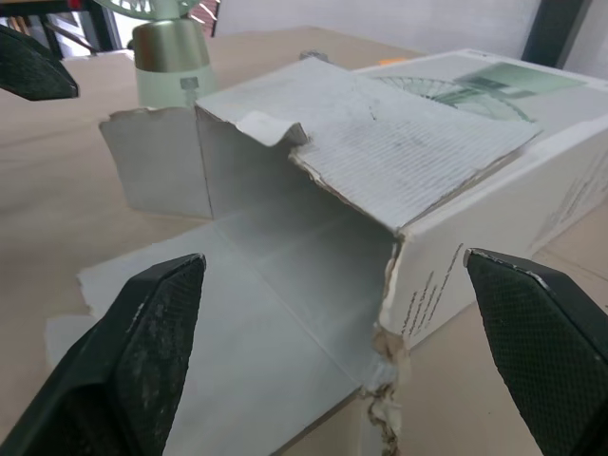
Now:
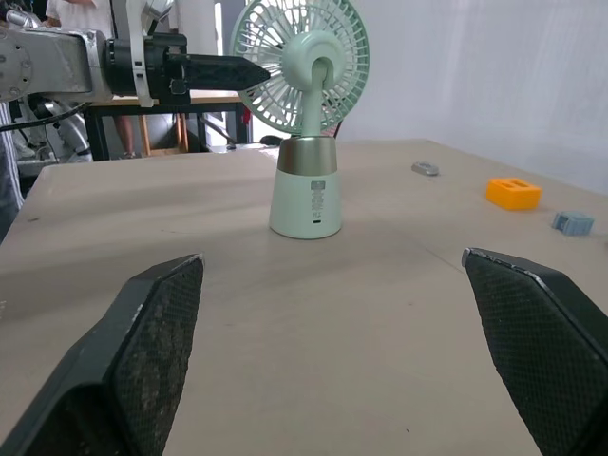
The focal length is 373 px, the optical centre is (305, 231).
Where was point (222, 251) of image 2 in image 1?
[89, 176]
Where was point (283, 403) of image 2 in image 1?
hidden
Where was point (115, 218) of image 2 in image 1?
out of view
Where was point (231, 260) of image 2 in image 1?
[101, 185]
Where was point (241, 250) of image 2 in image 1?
[112, 171]
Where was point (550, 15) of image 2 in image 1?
out of view
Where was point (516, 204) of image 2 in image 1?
hidden
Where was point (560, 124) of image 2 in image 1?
out of view
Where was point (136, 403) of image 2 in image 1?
on the gripper
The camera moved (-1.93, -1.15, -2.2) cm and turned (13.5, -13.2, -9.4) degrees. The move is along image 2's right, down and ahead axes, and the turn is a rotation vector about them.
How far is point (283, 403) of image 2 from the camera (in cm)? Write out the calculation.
In image 1: hidden, so can't triangulate
Estimated depth ≈ 20.4 cm
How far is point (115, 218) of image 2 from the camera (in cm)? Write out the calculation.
In image 1: out of view, so can't triangulate
Estimated depth ≈ 42.1 cm
